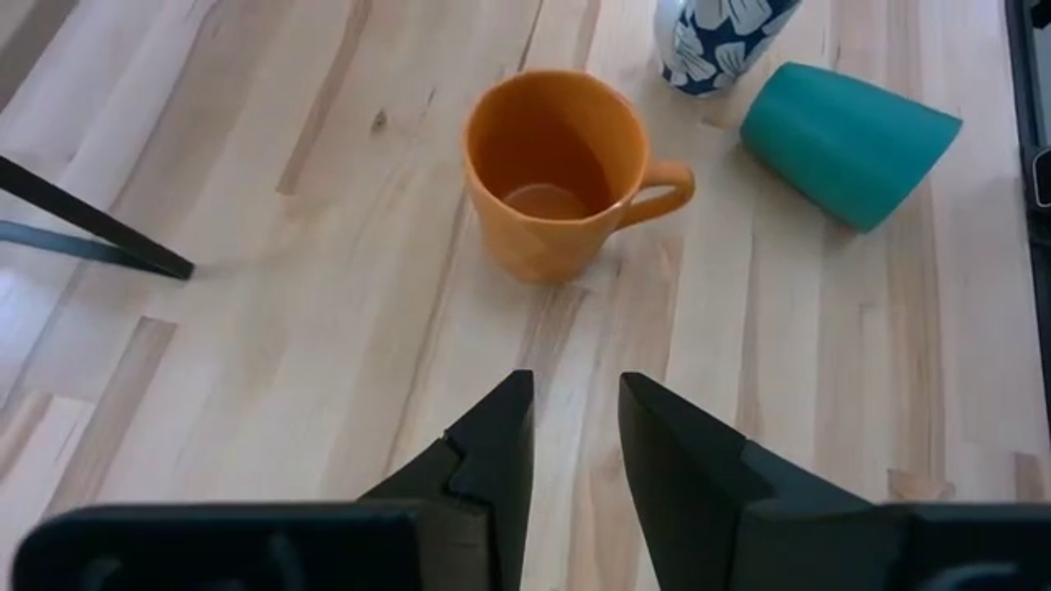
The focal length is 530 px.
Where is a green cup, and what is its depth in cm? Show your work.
Position in the image: (851, 140)
Edge pixels: (769, 82), (919, 182)
Apparent size = √((919 − 769)² + (182 − 82)²) = 180 px
Actual size ≈ 10.0 cm
Depth = focal length × actual size ÷ apparent size = 530 × 10.0 ÷ 180 = 29.4 cm
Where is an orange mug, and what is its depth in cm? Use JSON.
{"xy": [555, 145], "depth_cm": 30.6}
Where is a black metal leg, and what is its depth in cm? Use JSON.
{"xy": [169, 265], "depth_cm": 29.8}
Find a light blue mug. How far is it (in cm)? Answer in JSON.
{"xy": [716, 33], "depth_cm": 31.8}
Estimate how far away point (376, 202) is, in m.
0.34
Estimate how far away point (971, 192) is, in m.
0.36
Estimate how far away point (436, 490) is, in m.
0.06
